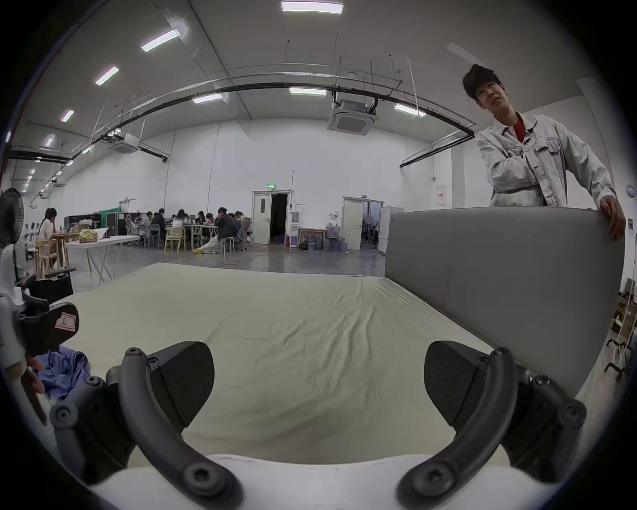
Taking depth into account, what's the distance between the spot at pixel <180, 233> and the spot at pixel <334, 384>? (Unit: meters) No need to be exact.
around 5.6 meters
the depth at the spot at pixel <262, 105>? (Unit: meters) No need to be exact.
around 5.4 meters
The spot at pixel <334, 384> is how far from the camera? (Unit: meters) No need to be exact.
around 0.4 meters
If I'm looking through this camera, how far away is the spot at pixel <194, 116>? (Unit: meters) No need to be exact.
around 5.2 meters
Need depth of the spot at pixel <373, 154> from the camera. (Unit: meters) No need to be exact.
around 7.0 meters
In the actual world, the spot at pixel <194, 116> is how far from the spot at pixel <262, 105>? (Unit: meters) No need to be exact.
around 3.0 meters
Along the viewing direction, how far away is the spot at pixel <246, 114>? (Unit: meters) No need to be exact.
around 5.6 meters
